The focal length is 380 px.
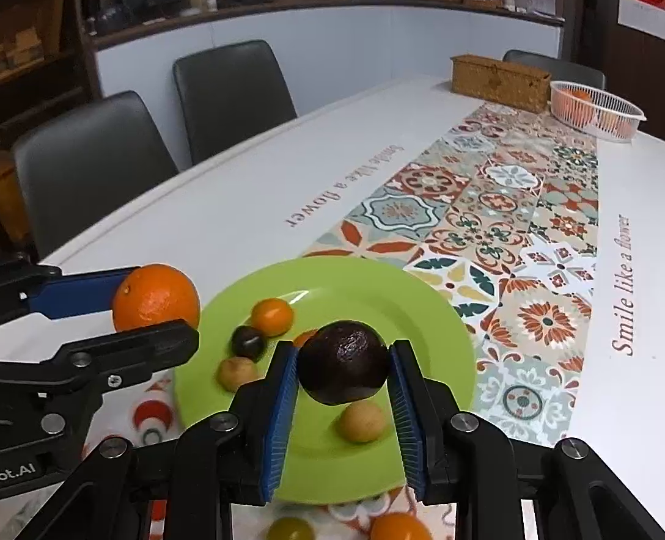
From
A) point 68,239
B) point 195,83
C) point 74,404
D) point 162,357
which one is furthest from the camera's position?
point 195,83

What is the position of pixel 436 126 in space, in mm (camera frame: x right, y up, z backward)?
(200, 276, -670)

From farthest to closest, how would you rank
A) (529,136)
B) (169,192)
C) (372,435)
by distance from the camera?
(529,136) > (169,192) > (372,435)

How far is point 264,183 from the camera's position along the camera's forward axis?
514mm

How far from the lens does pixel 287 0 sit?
1209 mm

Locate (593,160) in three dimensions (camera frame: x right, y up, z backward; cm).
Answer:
(48.6, 19.8, -55.7)

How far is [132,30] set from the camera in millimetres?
752

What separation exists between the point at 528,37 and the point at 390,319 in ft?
5.783

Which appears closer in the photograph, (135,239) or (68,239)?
(135,239)

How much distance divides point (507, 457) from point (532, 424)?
8.17 inches

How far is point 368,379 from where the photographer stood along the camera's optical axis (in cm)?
11.2

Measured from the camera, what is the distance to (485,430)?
0.236ft

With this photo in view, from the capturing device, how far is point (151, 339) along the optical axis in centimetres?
11.8

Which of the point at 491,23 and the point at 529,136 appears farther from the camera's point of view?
the point at 491,23

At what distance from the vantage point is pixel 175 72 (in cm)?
88.2

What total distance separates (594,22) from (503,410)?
2259mm

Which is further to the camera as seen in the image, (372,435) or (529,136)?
(529,136)

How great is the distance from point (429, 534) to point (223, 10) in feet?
4.260

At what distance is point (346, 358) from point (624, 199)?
58.1 cm

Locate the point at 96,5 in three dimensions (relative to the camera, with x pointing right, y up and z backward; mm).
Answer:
(-755, 815, -788)

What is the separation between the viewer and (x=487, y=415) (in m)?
0.237

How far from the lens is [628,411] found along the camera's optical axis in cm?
21.4

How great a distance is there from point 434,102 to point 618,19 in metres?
1.688
